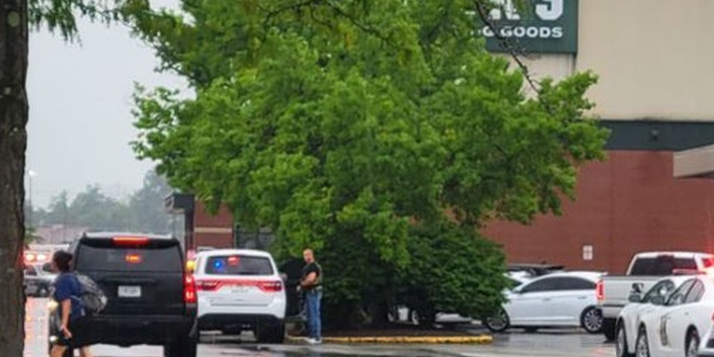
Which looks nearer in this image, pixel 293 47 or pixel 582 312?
pixel 293 47

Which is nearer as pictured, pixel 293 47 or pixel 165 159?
pixel 293 47

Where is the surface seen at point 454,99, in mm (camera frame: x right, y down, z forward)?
(2074, -1681, 36497)

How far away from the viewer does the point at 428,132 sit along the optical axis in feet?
115

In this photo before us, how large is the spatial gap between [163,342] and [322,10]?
1469 cm

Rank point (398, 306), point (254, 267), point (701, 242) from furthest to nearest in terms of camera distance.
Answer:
point (701, 242) → point (398, 306) → point (254, 267)

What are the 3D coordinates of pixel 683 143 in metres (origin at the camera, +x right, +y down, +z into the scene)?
(12.27, -1.30, 64.34)

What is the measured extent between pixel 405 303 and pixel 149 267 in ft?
46.4

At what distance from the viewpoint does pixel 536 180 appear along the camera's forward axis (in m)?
37.2

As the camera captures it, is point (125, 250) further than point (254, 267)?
No

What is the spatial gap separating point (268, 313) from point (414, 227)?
7134 mm

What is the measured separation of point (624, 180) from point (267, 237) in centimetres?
1285

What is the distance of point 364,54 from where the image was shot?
121ft

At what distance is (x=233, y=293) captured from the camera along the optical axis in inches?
1231

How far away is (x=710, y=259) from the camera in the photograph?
126 ft

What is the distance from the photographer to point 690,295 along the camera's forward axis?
75.9 feet

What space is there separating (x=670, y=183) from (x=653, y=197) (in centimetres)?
85

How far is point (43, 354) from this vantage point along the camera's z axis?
88.5 ft

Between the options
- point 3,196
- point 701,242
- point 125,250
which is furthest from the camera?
point 701,242

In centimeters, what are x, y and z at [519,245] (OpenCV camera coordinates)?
(557, 231, 5862)

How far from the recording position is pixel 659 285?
25451 mm

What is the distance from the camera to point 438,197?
36.4m

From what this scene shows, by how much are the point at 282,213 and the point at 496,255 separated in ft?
16.7
